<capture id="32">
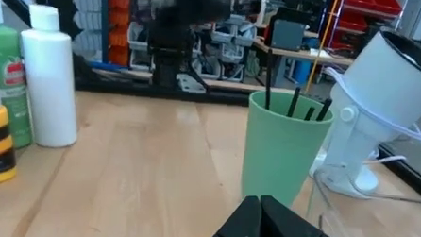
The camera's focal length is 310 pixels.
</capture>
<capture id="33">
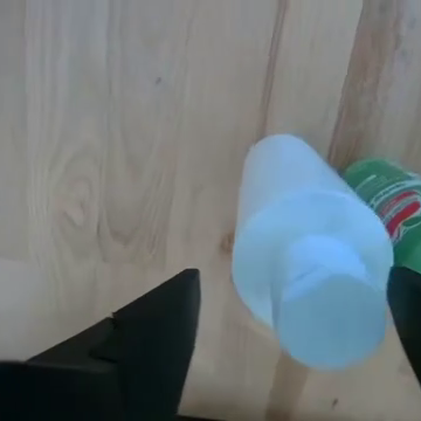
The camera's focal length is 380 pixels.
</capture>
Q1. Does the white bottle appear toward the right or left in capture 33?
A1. Right.

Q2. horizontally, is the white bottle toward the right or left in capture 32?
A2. Left.

